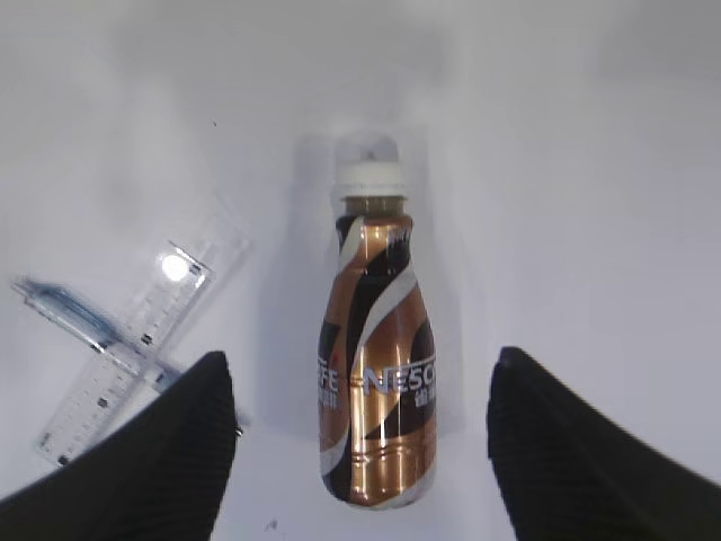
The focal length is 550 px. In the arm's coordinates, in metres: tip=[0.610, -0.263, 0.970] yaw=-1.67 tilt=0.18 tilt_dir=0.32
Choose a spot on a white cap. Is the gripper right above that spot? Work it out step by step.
White cap: at (368, 171)
Spot straight below the gripper: (373, 228)
Gap right in the image ~ -0.003 m
Gap up in the image ~ 0.025 m
Image right, in the arm's axes = (cos(yaw), sin(yaw)) = (cos(-1.67), sin(-1.67)) = (-0.099, -0.995)
Image up, in the arm's axes = (-sin(yaw), cos(yaw)) = (0.995, -0.099)
Move = gap right * image right + gap up * image up = -0.003 * (-0.099, -0.995) + 0.025 * (0.995, -0.099) = (0.025, 0.001) m
New position = tip + move = (0.610, -0.263) + (0.025, 0.001) = (0.635, -0.262) m
Length of the move = sqrt(0.025**2 + 0.001**2) = 0.025 m
Lined up (within 0.02 m)? 0.025 >= 0.02, so no
